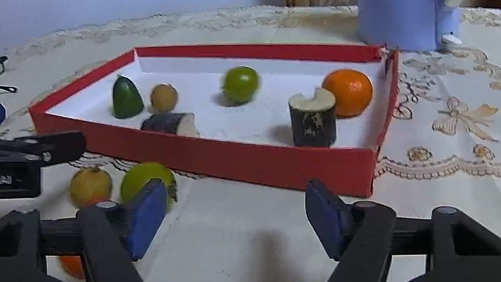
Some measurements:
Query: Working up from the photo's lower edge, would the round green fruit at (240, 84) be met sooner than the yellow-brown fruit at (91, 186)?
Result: No.
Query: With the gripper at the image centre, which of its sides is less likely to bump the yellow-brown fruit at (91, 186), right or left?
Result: Right.
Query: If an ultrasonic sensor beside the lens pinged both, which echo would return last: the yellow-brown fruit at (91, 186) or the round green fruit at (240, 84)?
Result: The round green fruit.
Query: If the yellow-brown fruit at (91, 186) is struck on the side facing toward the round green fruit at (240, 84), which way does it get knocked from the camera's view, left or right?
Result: Left.
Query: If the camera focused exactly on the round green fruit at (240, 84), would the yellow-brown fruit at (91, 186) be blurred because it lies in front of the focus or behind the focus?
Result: In front of the focus.
